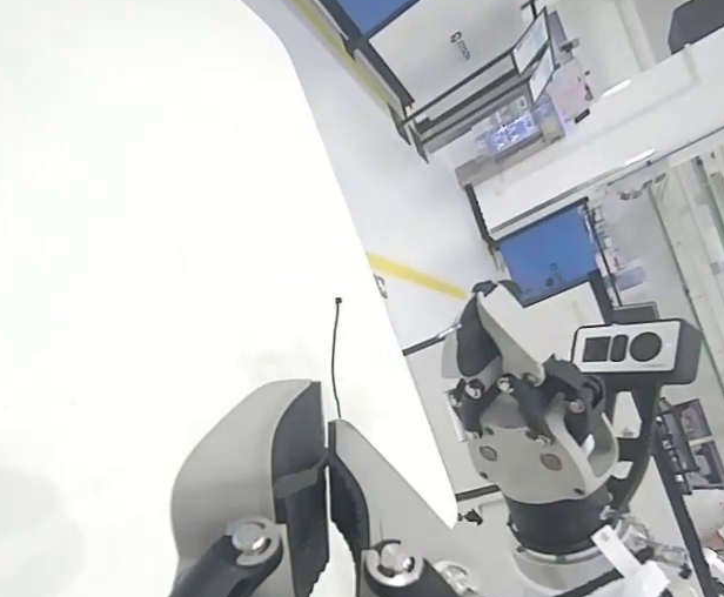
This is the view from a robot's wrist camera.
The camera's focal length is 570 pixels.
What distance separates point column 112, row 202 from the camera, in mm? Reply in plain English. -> The depth of point column 112, row 202 is 296 millimetres.
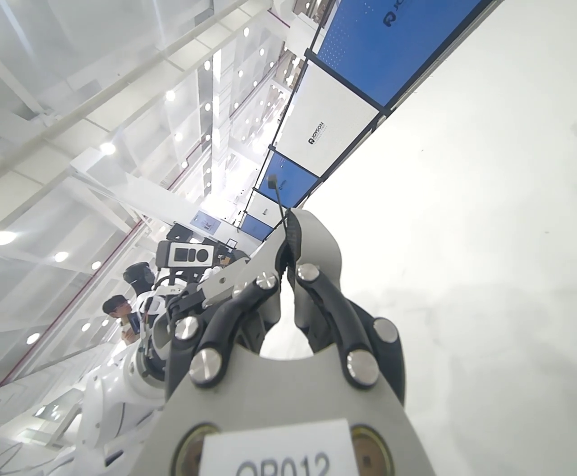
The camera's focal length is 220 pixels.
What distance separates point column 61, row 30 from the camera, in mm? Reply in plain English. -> The depth of point column 61, row 30 is 3849 millimetres.
